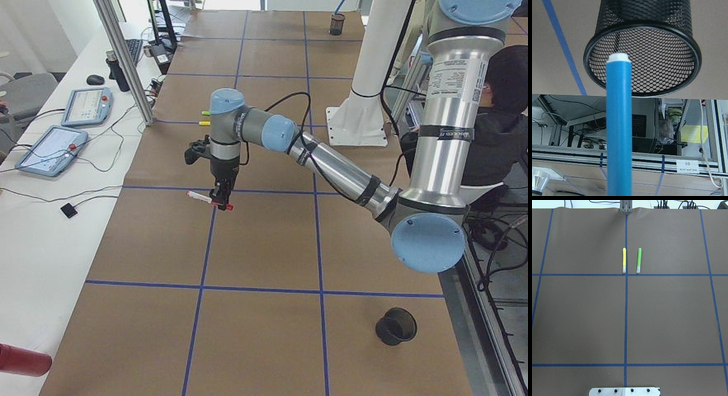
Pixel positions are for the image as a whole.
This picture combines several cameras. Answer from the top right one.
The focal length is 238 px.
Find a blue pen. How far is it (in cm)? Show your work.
Pixel: (619, 137)
Opposite edges: (606, 139), (631, 138)
Span in the image = sqrt((631 - 606)^2 + (139 - 138)^2) = 25 px
Physical span ≈ 1.3 cm
Depth = focal length * physical span / span in the image = 238 * 1.3 / 25 = 12.4 cm
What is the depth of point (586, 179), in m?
1.32
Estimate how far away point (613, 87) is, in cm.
12.2
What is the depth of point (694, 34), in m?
0.28
